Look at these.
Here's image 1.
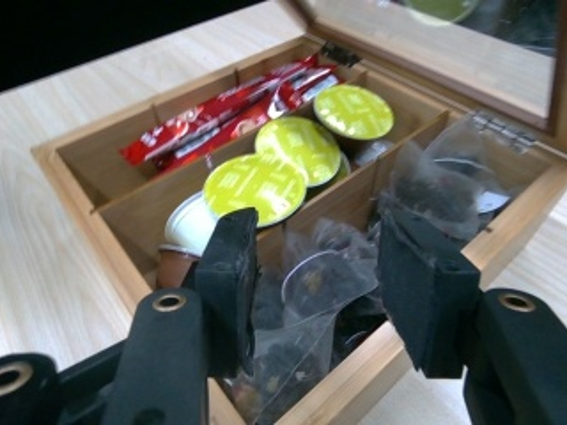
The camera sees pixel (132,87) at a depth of 422 millimetres.
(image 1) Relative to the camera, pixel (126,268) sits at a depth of 175 millimetres.
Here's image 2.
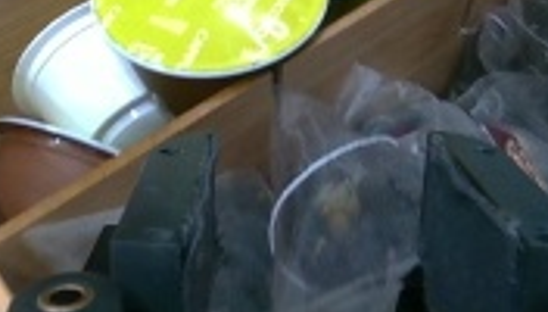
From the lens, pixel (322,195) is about 138 millimetres away.
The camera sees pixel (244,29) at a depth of 142 millimetres.
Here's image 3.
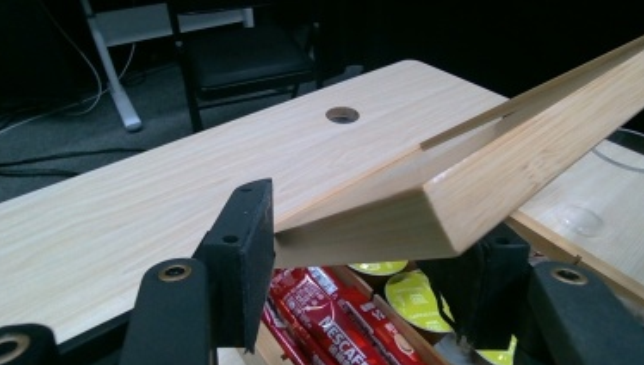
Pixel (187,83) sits 1161 millimetres from the camera.
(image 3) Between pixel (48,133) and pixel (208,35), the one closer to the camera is pixel (208,35).
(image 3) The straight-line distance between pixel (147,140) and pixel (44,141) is 447 millimetres.
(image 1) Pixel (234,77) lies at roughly 291 millimetres from the camera.
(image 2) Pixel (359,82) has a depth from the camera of 167 millimetres.
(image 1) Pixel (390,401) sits 203 millimetres from the camera.
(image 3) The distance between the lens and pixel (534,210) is 409 millimetres.
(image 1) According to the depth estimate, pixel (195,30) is 513 millimetres from the camera.
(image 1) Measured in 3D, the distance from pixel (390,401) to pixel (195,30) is 494 millimetres.
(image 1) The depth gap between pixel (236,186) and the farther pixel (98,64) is 263 millimetres.
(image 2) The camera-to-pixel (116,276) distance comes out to 71 millimetres.
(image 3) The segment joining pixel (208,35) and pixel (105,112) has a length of 769 millimetres.
